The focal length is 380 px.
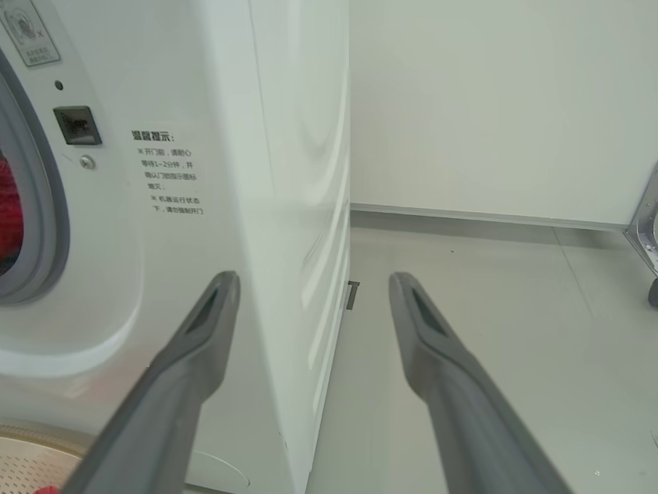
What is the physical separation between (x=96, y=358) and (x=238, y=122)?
0.26m

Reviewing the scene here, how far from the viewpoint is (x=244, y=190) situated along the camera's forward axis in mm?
200

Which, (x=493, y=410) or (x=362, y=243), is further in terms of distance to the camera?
(x=362, y=243)

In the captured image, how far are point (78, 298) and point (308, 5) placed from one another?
0.29 meters

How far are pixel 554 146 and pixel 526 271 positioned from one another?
25.6cm

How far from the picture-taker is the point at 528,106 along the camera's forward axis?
0.73m

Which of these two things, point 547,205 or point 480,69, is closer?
point 480,69

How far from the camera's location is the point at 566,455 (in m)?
0.53

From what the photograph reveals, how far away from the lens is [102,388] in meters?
0.34

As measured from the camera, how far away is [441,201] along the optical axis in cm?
88.0

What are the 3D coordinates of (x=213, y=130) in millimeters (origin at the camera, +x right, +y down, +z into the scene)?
(-53, -54, 173)

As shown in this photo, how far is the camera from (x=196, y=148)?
0.18m

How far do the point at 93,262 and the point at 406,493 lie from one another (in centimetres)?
45.7

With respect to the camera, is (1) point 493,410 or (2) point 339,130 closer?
(1) point 493,410

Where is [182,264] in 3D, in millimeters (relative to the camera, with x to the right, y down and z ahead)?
(-88, 11, 225)

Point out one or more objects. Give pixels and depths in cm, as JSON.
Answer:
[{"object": "white wall panel", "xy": [501, 85], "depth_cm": 71.4}]

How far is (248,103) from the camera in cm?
19.4

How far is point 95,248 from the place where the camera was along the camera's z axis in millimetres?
257
